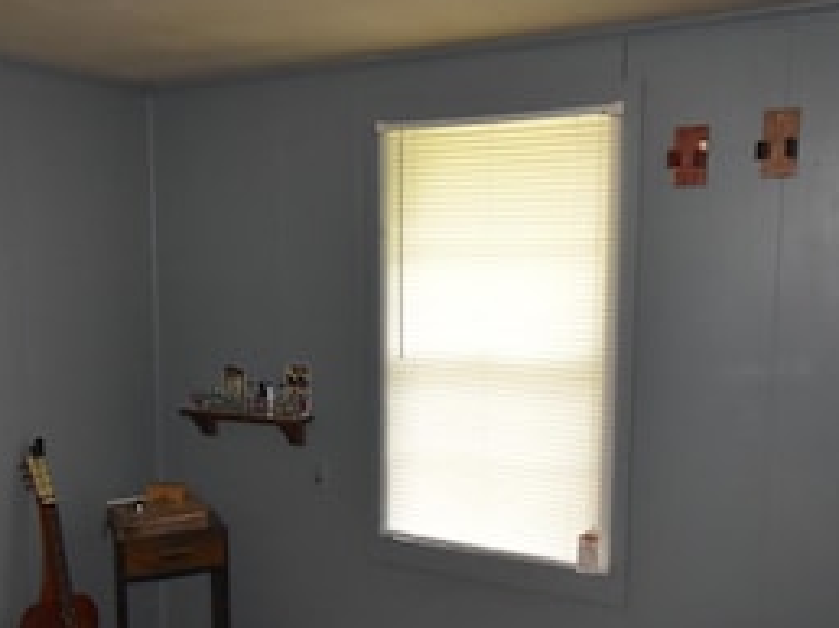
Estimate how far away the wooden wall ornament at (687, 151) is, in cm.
275.6
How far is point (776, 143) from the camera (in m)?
2.627
